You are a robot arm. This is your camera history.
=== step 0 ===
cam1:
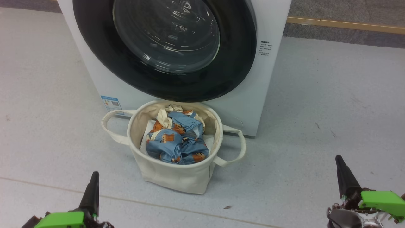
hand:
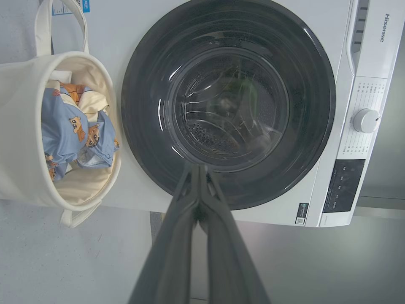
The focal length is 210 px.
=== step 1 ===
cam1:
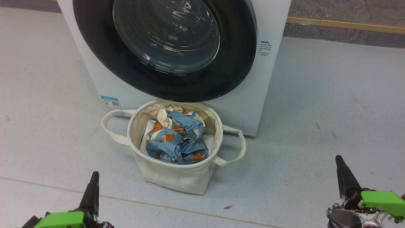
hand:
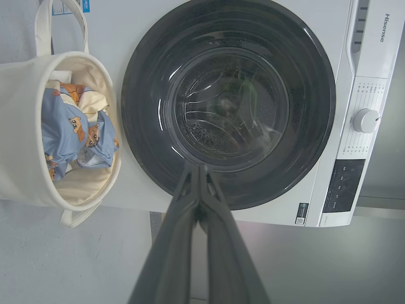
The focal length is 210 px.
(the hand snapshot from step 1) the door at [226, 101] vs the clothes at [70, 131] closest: the clothes
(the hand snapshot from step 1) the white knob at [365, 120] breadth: 5.2 cm
